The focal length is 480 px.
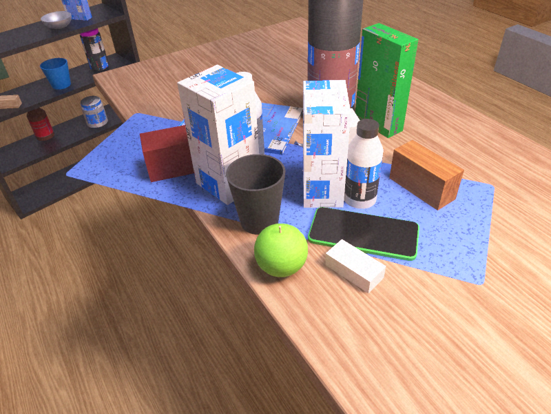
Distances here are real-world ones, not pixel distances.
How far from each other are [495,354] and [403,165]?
0.30m

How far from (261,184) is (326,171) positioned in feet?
0.32

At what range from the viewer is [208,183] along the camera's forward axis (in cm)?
75.1

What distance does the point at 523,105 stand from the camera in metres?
2.18

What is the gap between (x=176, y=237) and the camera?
1.63 metres

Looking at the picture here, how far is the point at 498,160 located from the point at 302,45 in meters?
0.57

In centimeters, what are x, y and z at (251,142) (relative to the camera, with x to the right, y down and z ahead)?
(-3.6, -9.6, 71.2)

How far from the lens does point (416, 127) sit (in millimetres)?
881

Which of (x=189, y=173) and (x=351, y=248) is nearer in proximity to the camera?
(x=351, y=248)

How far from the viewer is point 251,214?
2.154 feet

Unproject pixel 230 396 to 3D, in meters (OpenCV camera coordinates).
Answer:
(-0.114, 0.480, 1.207)

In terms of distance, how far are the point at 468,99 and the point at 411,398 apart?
2022 millimetres

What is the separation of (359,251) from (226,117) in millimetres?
254

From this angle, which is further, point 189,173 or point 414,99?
point 414,99

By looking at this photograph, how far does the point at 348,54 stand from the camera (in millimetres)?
788

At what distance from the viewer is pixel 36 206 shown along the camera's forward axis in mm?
1753

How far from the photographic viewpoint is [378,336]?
56.1 cm

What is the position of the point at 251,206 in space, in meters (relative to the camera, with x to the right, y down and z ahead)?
(-0.033, 0.000, 0.644)

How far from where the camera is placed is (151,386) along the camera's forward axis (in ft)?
4.05

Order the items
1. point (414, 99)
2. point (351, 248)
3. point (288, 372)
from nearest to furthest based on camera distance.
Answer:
point (351, 248) → point (414, 99) → point (288, 372)

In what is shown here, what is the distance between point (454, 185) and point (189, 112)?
0.40 m

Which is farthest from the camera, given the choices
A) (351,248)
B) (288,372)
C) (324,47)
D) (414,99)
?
(288,372)

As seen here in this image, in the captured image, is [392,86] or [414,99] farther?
[414,99]
